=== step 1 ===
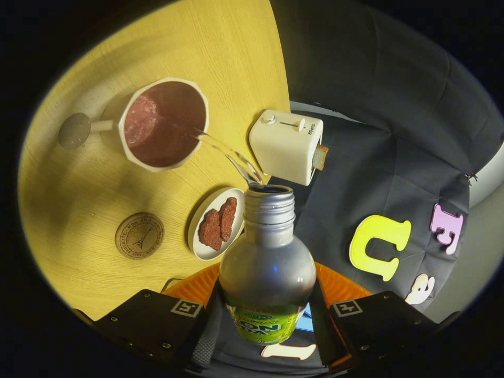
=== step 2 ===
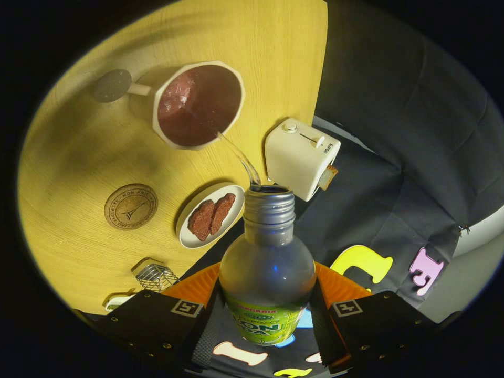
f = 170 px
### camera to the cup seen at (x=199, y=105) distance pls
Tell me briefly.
It's roughly 0.168 m from the lens.

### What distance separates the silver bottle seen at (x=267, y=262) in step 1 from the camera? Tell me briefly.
Looks like 0.087 m.

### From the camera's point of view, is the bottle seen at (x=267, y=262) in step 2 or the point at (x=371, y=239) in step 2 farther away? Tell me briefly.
Probably the point at (x=371, y=239) in step 2.

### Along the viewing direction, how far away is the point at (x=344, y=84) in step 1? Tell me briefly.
About 0.641 m.

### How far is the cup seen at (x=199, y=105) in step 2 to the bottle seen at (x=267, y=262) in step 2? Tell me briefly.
It's about 0.189 m.

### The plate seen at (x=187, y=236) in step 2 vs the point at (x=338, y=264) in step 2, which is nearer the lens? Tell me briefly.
The plate seen at (x=187, y=236) in step 2 is the nearer one.

